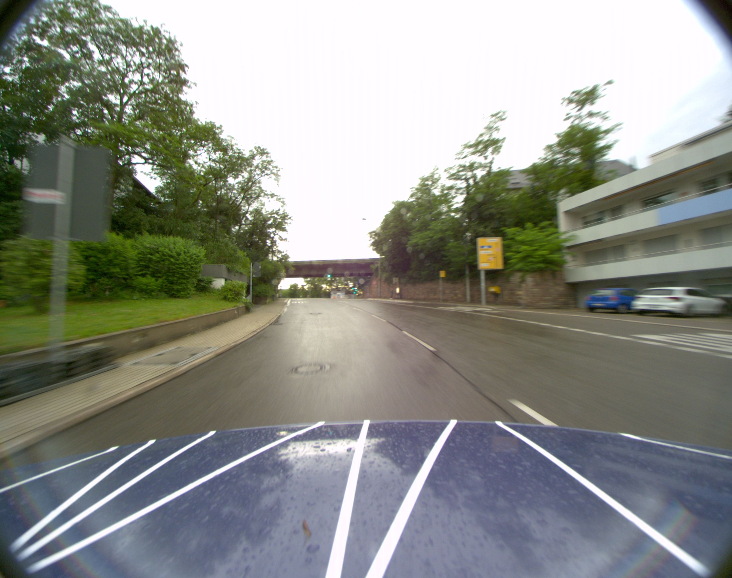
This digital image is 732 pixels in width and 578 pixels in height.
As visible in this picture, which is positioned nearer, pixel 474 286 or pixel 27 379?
pixel 27 379

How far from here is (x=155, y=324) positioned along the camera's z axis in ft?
24.9

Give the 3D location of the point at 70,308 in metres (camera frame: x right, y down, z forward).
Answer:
(-11.50, 0.65, 9.96)

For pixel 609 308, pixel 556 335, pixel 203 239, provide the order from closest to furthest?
pixel 556 335, pixel 609 308, pixel 203 239

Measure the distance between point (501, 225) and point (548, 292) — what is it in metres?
6.64

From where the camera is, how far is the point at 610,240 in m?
18.0

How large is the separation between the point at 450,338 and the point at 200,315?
30.0 ft

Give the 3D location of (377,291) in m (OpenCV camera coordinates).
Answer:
(1.99, -0.18, 52.20)

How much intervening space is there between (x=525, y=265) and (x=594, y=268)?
4.24m

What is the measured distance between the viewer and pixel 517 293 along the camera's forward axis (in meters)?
19.5

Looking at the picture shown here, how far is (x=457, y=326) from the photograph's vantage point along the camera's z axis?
35.2 feet

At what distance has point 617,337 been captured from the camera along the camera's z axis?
24.2 feet

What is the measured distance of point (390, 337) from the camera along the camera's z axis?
8.81m

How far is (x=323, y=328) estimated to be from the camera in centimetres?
1144

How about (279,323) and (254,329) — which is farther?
(279,323)

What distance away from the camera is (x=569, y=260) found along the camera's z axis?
19.9 metres

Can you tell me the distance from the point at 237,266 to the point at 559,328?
64.8ft

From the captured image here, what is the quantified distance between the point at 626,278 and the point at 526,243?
6.45 meters

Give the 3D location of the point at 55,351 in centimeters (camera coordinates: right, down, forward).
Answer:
(-517, 98, 426)

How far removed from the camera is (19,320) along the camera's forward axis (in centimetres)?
753

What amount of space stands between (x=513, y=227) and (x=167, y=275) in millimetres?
24714

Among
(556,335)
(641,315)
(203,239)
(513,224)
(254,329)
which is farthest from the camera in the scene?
(203,239)

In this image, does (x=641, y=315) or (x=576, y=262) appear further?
(x=576, y=262)
